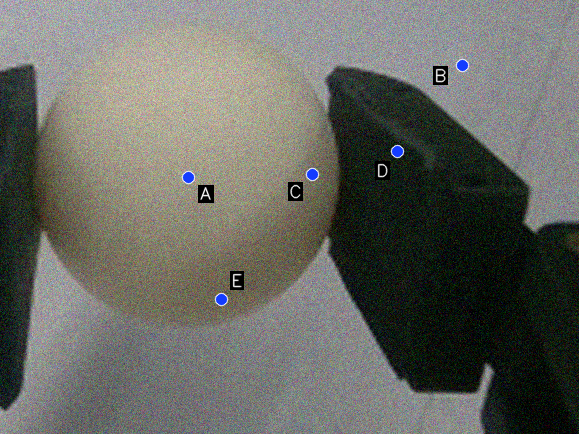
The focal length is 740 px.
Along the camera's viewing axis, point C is 0.11m out.
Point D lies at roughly 0.10m from the camera.
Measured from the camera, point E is 0.11m away.
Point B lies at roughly 0.22m from the camera.
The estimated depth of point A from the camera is 0.10m.
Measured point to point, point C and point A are 0.02m apart.
